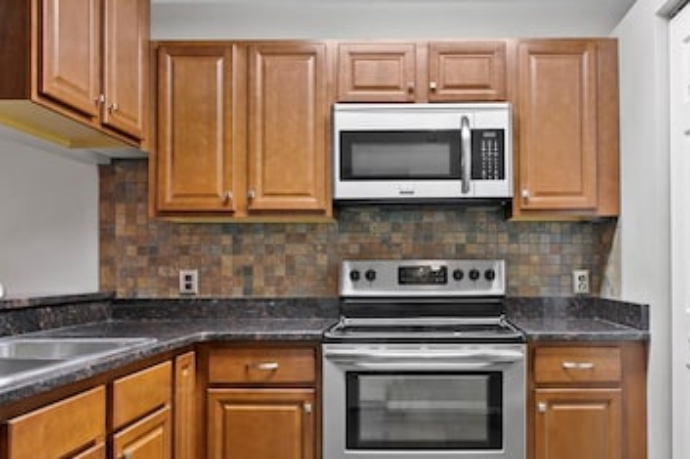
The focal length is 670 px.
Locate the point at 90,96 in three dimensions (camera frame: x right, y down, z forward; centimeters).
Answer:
(-81, -42, 230)

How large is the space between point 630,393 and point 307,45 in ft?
6.28

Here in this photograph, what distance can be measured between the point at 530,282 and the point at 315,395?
1.14m

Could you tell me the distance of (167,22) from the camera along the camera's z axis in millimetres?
3144

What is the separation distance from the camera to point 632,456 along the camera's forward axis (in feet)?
7.81

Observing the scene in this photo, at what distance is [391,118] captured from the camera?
2786mm

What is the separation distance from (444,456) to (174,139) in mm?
1693

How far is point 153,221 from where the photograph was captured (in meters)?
3.19

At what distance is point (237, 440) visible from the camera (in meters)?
2.55

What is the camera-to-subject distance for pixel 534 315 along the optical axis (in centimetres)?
297

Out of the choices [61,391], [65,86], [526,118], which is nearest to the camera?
[61,391]

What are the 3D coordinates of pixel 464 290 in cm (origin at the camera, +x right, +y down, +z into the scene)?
(54, 27, 295)

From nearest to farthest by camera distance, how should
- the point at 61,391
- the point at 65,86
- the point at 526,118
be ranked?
the point at 61,391 → the point at 65,86 → the point at 526,118

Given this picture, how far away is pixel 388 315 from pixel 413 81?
1.03m

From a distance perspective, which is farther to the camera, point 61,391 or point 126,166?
point 126,166

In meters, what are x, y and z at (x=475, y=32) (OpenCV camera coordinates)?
(0.60, -0.89, 3.05)

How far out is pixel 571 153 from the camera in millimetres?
2746

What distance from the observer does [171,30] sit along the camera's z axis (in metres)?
3.15

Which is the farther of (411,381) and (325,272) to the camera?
(325,272)

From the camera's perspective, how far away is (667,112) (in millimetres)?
2319

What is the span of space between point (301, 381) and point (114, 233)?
1.23 metres

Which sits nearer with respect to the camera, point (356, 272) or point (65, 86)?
point (65, 86)

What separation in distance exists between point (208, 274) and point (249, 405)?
31.6 inches
